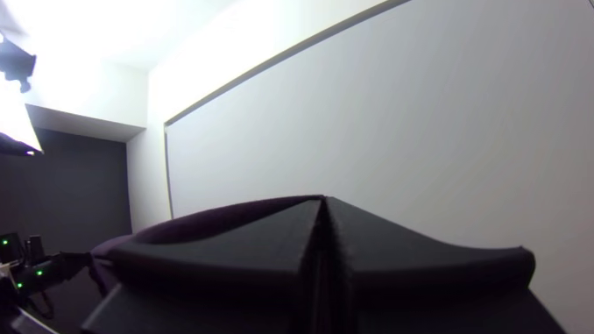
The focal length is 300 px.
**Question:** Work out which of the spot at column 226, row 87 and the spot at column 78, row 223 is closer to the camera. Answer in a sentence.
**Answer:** Between the spot at column 226, row 87 and the spot at column 78, row 223, the one more in the foreground is the spot at column 226, row 87.

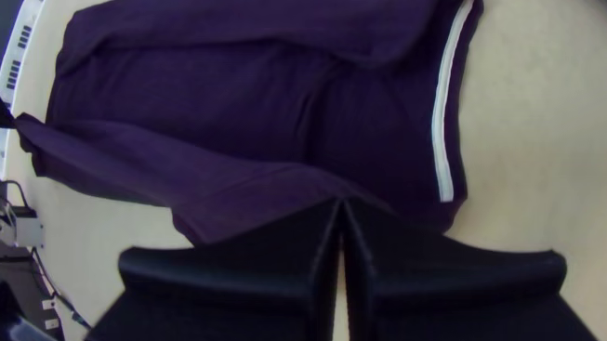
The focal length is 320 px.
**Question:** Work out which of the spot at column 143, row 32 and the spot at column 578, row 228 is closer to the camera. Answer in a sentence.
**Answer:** Between the spot at column 143, row 32 and the spot at column 578, row 228, the one more in the foreground is the spot at column 578, row 228.

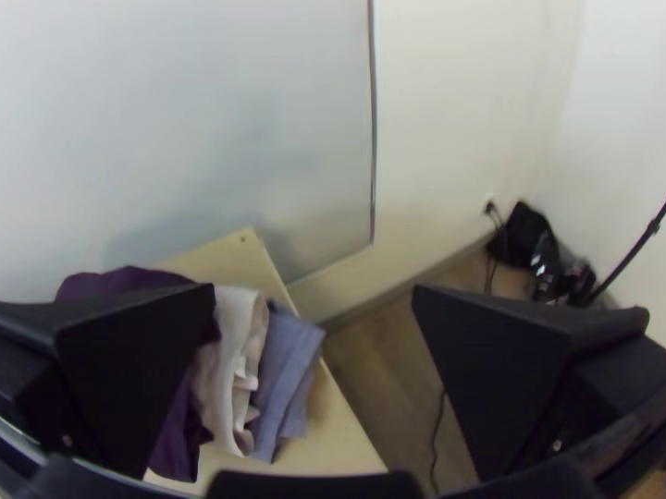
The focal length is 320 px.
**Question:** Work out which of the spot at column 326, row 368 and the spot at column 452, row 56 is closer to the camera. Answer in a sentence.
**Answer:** Between the spot at column 326, row 368 and the spot at column 452, row 56, the one more in the foreground is the spot at column 326, row 368.

